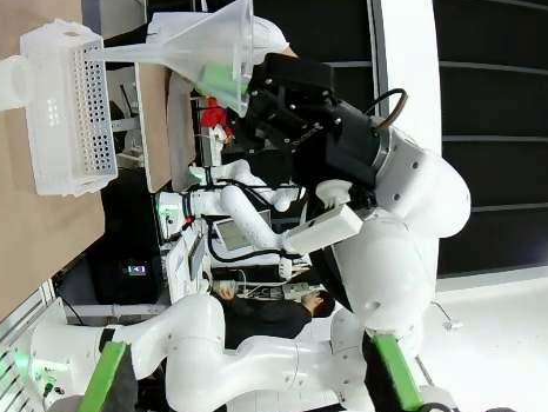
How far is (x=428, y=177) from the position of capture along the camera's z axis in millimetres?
373

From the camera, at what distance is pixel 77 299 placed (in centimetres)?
241.9

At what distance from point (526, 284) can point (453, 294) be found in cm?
97.1

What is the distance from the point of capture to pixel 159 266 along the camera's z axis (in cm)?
271.2

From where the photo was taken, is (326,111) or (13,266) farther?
(13,266)

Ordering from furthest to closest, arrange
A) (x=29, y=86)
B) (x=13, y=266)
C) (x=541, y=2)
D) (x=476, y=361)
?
(x=541, y=2), (x=476, y=361), (x=13, y=266), (x=29, y=86)

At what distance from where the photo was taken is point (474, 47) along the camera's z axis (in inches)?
165.01

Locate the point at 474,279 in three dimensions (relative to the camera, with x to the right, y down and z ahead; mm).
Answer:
(2410, 848, 4658)

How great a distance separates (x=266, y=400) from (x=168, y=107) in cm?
216.7

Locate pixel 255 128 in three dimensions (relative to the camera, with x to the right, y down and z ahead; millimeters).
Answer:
(-17, -73, 397)

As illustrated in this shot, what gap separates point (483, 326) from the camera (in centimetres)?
376.9

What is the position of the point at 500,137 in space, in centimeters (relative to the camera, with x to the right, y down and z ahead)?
(262.4, -82.2, 441.8)

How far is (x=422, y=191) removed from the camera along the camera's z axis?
0.38m

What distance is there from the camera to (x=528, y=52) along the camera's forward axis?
13.790 feet

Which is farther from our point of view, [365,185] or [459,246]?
[459,246]

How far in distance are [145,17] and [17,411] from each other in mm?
4469

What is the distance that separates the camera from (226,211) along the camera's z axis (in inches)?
76.21

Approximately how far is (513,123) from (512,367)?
280.1 cm

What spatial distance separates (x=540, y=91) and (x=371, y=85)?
215.8 cm

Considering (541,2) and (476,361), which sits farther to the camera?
(541,2)

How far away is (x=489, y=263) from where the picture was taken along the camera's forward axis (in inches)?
188.15

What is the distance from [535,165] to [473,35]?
5.662 ft

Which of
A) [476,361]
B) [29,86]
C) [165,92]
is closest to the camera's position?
[29,86]
